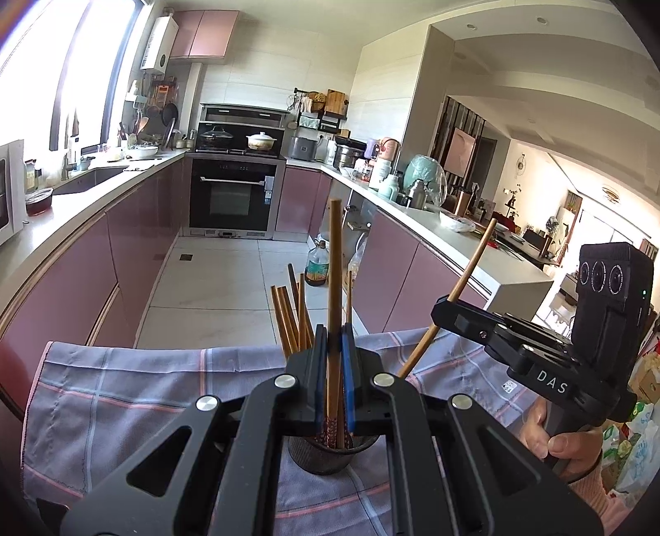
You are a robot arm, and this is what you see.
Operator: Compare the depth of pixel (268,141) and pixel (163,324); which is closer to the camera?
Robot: Pixel (163,324).
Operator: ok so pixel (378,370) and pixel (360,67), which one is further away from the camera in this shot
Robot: Pixel (360,67).
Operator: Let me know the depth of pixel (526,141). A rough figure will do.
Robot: 2920 millimetres.
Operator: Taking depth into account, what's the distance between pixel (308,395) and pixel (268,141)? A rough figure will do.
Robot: 2408 millimetres.
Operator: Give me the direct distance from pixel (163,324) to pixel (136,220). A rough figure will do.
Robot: 592 millimetres.
